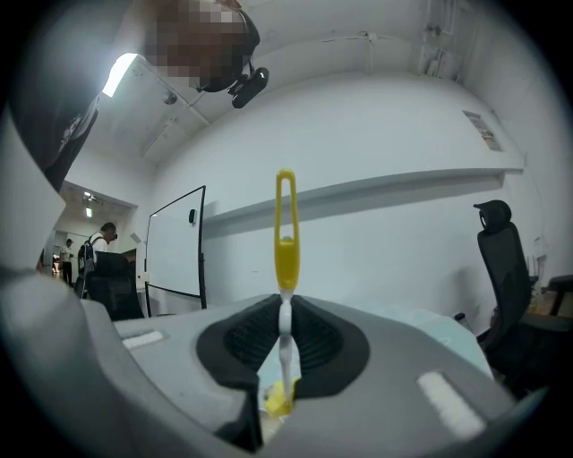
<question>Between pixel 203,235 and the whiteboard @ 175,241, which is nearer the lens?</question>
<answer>The whiteboard @ 175,241.</answer>
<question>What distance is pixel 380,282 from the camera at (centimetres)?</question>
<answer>74.5 centimetres.</answer>
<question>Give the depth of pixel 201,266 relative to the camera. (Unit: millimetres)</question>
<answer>891 millimetres.</answer>
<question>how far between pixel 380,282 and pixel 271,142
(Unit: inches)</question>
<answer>54.9 inches.</answer>
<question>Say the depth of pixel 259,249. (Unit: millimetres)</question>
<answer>1071 millimetres.</answer>
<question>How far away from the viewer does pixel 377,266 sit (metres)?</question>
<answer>0.778 metres.</answer>
